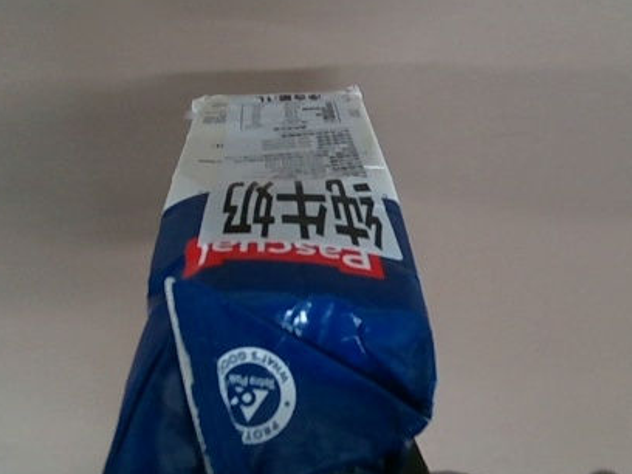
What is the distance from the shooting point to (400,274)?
0.471 feet

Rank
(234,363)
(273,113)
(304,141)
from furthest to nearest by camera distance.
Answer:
(273,113)
(304,141)
(234,363)

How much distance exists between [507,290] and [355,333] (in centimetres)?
29.8

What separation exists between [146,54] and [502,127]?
200 millimetres

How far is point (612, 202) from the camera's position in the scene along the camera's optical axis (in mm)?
364

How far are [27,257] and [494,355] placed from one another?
32.1 cm

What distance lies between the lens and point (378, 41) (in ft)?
1.019

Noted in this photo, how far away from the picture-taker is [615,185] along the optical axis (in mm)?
357

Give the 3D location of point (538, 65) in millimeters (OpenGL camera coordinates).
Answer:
(121, 93, -319)

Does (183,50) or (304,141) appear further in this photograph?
(183,50)

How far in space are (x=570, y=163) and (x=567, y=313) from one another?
0.380 ft

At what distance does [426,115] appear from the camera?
1.092 feet

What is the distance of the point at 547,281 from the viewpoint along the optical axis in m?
0.395

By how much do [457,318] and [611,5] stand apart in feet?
0.702

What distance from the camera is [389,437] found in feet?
0.397

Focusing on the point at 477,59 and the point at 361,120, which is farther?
the point at 477,59

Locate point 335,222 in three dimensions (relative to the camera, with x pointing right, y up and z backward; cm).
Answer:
(0.5, 0.4, -16.2)

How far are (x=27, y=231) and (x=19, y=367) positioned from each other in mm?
116

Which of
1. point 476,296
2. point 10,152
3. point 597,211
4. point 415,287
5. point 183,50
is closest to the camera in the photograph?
point 415,287

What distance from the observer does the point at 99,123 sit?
333 millimetres

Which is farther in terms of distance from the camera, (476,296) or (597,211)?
(476,296)

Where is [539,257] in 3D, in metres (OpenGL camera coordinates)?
(0.145, -0.013, -0.385)

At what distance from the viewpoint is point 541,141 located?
34.2 centimetres
